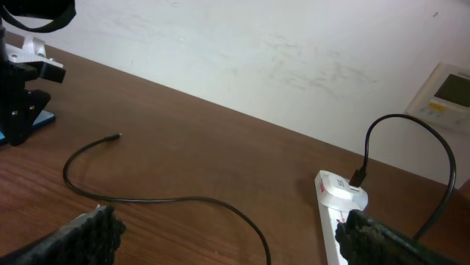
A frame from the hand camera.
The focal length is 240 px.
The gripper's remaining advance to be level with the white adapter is 20 cm.
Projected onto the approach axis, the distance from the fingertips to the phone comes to 28 cm.
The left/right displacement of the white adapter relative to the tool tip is 16 cm right.
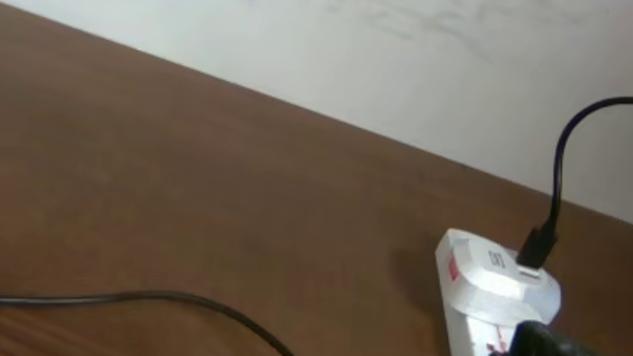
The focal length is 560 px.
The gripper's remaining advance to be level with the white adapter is 20 cm.
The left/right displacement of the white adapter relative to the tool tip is 16 cm right.
